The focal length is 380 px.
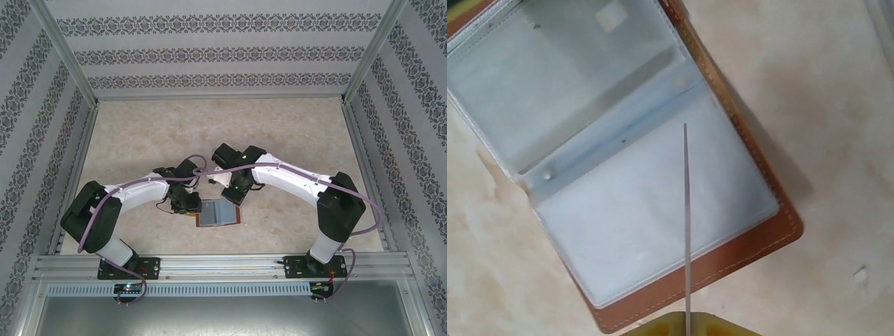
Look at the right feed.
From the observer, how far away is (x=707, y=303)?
0.189 metres

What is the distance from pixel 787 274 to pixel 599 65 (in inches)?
5.13

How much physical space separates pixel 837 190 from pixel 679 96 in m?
0.083

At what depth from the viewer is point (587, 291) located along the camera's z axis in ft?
0.559

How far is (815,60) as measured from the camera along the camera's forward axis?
0.156 m

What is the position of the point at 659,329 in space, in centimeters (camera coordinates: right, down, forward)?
(-0.2, 3.5, 7.9)

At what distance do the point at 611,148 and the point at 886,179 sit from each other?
0.123m

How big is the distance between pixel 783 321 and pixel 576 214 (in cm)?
11.7

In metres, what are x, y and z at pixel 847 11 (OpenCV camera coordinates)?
(0.071, -0.062, 0.150)

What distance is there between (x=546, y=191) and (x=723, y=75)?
0.305ft

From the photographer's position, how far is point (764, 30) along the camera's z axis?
6.10 inches

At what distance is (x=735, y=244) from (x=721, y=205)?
18 millimetres

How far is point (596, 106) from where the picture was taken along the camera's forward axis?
158 millimetres

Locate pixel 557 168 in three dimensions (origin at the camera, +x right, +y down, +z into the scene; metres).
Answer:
(-0.050, 0.000, 0.168)

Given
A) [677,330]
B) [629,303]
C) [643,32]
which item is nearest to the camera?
[677,330]

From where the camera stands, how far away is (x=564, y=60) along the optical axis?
156 mm

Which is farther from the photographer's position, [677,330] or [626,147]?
[626,147]

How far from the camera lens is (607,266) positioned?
168 millimetres

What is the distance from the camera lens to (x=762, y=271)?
0.595 feet

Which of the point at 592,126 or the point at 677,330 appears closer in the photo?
the point at 677,330

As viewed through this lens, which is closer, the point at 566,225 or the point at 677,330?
the point at 677,330

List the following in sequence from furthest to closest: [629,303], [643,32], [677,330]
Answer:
[629,303], [643,32], [677,330]

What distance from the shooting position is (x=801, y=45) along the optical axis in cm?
15.5
